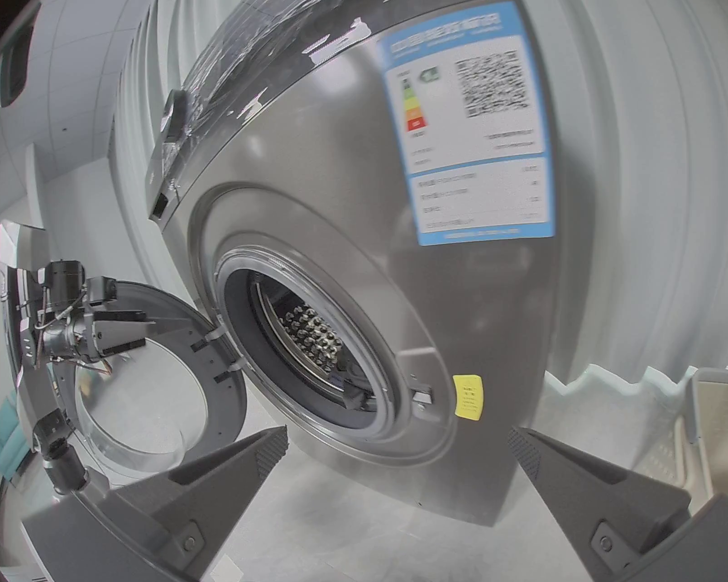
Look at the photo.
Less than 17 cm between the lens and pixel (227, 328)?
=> no
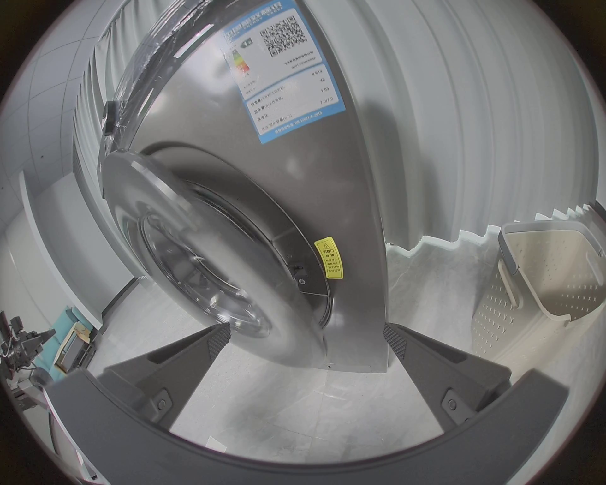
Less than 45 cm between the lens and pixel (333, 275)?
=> yes
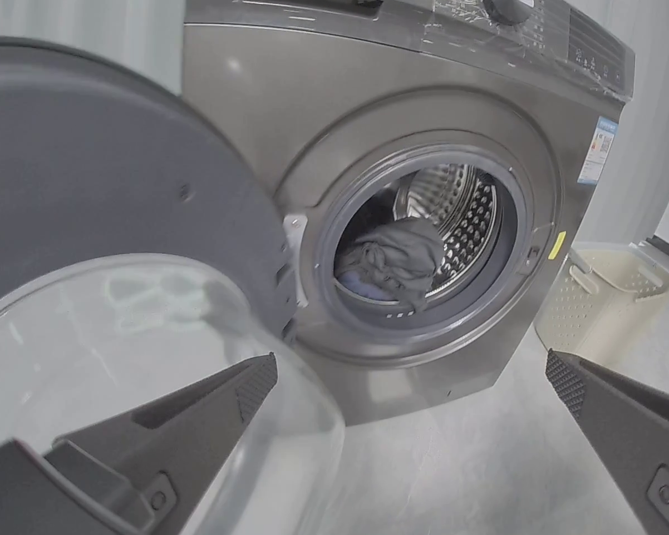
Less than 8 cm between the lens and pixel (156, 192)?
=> no
